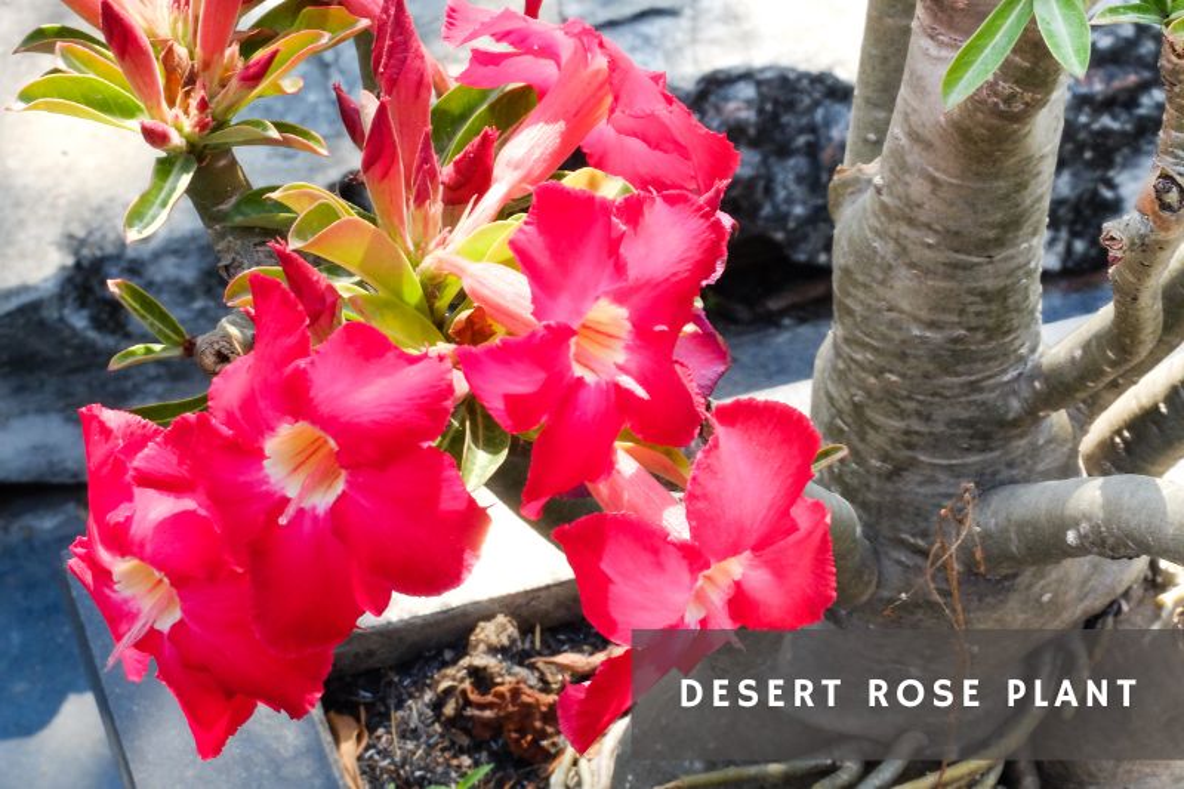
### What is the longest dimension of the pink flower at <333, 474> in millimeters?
68 millimeters.

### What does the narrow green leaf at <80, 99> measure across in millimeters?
11 millimeters.

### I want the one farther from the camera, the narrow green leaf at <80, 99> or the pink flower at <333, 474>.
The narrow green leaf.

